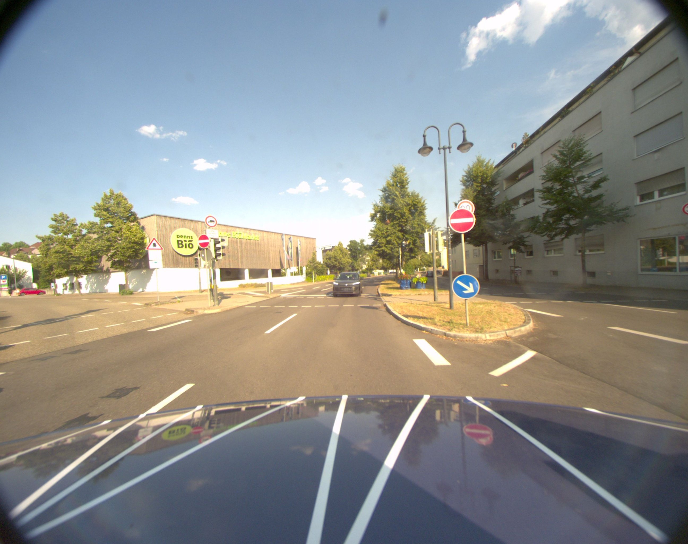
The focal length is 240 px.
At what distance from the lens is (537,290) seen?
17967mm

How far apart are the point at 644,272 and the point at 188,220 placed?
38631 mm

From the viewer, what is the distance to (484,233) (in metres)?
29.8

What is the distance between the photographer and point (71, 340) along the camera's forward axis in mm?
6728

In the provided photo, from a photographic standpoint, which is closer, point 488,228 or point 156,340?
point 156,340

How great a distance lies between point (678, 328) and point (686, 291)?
10711 mm

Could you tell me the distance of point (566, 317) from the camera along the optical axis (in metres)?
7.92

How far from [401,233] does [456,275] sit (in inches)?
1249

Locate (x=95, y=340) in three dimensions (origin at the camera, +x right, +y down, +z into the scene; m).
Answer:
(-6.92, 1.82, 6.69)

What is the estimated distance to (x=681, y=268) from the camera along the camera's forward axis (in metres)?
13.0

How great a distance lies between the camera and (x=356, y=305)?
11962mm

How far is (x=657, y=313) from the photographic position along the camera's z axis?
8069mm

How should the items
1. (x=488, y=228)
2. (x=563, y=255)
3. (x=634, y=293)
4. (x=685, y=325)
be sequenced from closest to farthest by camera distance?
(x=685, y=325) → (x=634, y=293) → (x=563, y=255) → (x=488, y=228)

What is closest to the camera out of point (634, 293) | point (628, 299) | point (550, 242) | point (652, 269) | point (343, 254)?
point (628, 299)

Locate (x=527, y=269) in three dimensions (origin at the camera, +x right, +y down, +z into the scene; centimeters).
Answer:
(1912, -51, 2532)

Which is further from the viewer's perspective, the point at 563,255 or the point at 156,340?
the point at 563,255

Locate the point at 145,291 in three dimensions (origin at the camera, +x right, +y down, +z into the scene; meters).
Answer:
(-22.19, 1.90, 26.77)

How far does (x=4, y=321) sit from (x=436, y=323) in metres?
17.8

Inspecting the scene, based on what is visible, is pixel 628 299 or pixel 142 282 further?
pixel 142 282

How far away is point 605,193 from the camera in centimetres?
1624

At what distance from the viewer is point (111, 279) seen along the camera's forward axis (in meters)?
30.6

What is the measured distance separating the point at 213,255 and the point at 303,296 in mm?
7299

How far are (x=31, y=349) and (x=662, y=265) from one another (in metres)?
29.4
